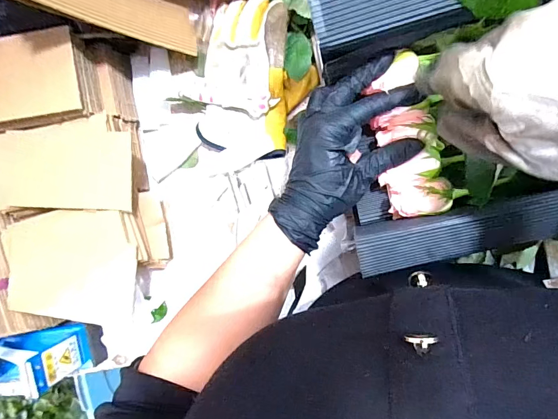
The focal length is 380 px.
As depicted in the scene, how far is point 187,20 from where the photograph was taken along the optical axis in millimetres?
448

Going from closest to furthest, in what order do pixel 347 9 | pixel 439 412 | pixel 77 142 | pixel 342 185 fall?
pixel 439 412 < pixel 347 9 < pixel 342 185 < pixel 77 142

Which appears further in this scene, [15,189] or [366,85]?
[15,189]

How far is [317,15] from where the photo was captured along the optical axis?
26.5 centimetres

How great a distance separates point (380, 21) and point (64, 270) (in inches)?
16.28

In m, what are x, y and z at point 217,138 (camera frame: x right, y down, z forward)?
(-0.075, -0.087, 0.478)

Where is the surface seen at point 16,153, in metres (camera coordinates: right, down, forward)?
(-0.285, -0.061, 0.432)

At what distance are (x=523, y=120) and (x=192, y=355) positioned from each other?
0.834 feet

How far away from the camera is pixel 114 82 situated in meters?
0.453

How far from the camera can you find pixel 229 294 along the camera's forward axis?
29.2cm

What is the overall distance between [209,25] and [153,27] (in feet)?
0.232

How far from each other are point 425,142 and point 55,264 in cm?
40.9

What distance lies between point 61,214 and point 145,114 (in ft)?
0.521

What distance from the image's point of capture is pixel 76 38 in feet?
1.326

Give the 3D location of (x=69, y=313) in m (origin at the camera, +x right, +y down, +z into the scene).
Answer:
(-0.250, 0.125, 0.463)

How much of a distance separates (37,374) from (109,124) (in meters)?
0.283

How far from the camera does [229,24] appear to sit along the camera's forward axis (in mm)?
460

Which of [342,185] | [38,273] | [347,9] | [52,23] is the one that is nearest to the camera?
[347,9]

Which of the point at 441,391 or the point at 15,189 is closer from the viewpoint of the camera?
the point at 441,391

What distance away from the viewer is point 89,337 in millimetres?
503

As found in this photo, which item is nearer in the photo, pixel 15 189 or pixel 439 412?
pixel 439 412

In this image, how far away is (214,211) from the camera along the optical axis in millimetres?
498

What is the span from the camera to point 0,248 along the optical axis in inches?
17.19
